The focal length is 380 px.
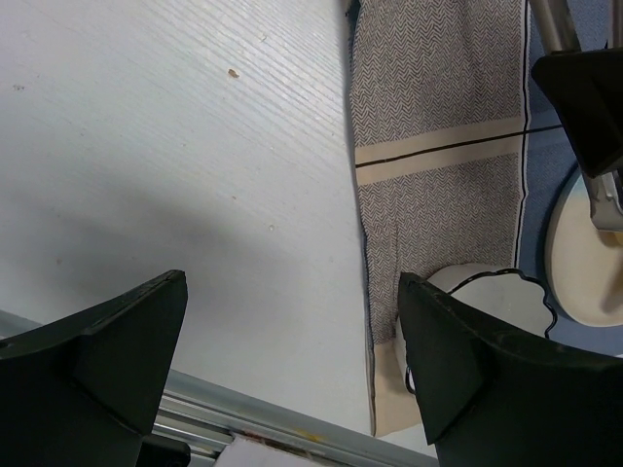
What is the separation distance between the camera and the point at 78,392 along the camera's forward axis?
0.079 metres

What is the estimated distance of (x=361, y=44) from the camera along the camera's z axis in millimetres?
245

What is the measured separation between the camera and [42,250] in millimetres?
241

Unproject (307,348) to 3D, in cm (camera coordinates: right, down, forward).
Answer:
(0.2, 9.2, 31.5)

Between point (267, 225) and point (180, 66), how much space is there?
11.6cm

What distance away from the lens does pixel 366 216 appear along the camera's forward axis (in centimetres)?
28.9

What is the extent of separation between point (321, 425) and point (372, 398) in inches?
2.06

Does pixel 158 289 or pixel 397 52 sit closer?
pixel 158 289

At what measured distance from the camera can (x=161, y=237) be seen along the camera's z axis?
0.848ft

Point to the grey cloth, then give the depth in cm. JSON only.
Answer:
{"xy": [438, 97], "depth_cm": 27.7}

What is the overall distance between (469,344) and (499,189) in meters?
0.268

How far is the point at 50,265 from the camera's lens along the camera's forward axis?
0.245 m

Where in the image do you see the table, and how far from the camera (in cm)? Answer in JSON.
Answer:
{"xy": [146, 146], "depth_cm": 24.0}

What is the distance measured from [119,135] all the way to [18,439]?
0.673 feet

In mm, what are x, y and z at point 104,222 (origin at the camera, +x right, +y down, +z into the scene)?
(-129, -10, 246)

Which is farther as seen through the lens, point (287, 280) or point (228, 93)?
point (287, 280)

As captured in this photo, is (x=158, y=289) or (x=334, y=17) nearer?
(x=158, y=289)

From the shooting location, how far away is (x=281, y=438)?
340 mm

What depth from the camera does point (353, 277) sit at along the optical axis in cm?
30.6
